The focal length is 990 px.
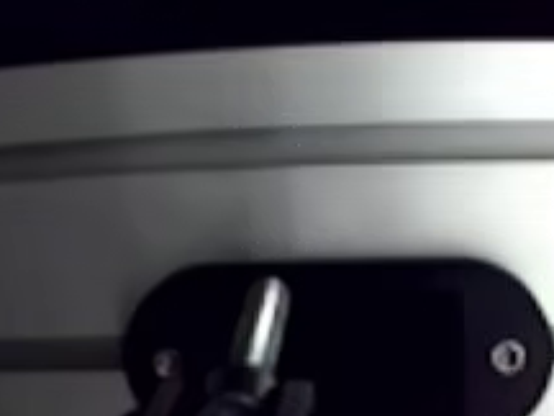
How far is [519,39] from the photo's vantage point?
0.742 feet

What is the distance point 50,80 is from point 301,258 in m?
0.077

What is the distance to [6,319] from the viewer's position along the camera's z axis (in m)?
0.251

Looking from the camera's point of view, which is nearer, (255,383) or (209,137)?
(255,383)

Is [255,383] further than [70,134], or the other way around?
[70,134]

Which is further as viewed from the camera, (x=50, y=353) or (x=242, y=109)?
(x=50, y=353)

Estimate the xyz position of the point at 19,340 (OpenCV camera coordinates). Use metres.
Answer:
(-0.070, 0.034, 0.258)

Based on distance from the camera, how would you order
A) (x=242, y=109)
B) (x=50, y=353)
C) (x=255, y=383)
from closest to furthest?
(x=255, y=383) → (x=242, y=109) → (x=50, y=353)

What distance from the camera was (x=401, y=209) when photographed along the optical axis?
0.766 feet

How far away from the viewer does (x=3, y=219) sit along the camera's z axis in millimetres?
248

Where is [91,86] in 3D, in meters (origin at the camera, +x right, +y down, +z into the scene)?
(-0.046, -0.030, 0.240)

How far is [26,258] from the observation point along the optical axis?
0.248 meters

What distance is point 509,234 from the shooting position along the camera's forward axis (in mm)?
231

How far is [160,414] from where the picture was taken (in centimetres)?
16.5

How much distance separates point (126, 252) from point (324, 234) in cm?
5.0

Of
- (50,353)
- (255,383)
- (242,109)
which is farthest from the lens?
(50,353)

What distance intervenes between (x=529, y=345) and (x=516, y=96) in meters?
0.059

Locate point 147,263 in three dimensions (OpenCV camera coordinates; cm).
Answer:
(-3.2, 1.3, 24.4)

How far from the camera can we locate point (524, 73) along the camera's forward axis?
0.226 metres

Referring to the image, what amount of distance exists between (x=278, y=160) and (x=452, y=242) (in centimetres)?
4.7

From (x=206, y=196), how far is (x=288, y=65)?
0.122ft

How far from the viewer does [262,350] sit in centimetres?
18.7

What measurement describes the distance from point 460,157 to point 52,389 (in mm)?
120
